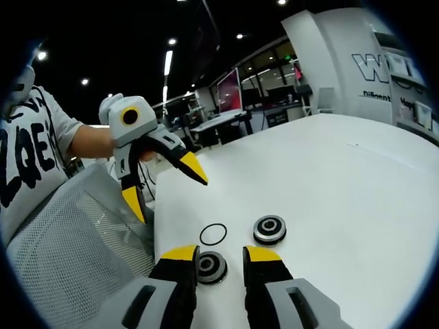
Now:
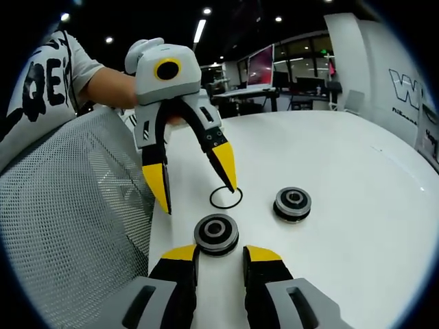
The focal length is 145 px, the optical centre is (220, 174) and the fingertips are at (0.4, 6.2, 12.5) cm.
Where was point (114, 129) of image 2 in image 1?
[104, 183]
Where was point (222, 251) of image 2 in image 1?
[214, 281]
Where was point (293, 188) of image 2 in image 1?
[268, 217]
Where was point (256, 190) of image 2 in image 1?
[237, 223]
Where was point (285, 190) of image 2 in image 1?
[261, 220]
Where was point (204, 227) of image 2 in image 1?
[197, 264]
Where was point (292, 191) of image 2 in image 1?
[267, 220]
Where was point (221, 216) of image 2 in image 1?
[210, 253]
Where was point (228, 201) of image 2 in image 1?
[215, 237]
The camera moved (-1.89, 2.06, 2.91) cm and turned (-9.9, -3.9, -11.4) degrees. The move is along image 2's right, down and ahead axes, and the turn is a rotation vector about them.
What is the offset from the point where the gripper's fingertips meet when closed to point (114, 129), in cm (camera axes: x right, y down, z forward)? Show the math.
Match in image 1: (104, 183)
Lens distortion: too large to triangulate
Estimated depth ≈ 20.9 cm
Right of the camera ≈ -19.8 cm
Down from the camera ≈ -8.3 cm
Offset = (right, down, depth) − fingertips = (-19.8, -8.3, 20.9) − (0.4, 6.2, 12.5) = (-20.2, -14.5, 8.4) cm
Would closing now pinch that exact spot? no
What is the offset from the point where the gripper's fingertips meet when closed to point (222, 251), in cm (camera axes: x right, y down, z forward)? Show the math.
Match in image 1: (214, 281)
Lens distortion: too large to triangulate
Estimated depth ≈ 11.4 cm
Right of the camera ≈ 0.2 cm
Down from the camera ≈ 6.8 cm
Offset = (right, down, depth) − fingertips = (0.2, 6.8, 11.4) − (0.4, 6.2, 12.5) = (-0.2, 0.6, -1.1) cm
Would closing now pinch that exact spot? yes
